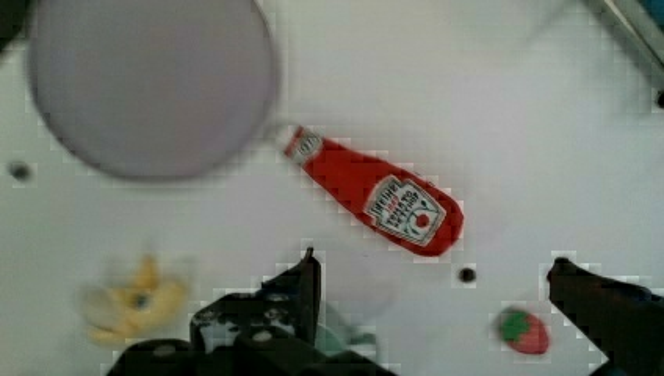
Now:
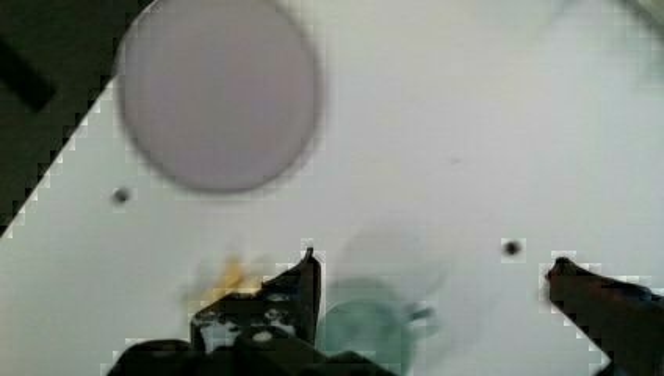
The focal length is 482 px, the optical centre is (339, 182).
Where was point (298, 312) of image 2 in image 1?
on the gripper
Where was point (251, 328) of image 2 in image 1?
on the gripper
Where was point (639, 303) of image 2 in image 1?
on the gripper
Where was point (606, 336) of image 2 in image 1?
on the gripper
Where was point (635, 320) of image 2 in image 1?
on the gripper
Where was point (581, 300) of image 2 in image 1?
on the gripper
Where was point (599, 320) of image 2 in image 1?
on the gripper
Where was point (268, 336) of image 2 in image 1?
on the gripper
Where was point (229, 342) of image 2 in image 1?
on the gripper
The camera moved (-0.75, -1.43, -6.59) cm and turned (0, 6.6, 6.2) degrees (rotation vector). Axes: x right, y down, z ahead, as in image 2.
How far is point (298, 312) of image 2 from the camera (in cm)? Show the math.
In image 1: it moves with the camera, so can't triangulate
Depth ≈ 11.5 cm
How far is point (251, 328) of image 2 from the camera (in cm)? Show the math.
In image 1: it moves with the camera, so can't triangulate
Depth ≈ 10.5 cm
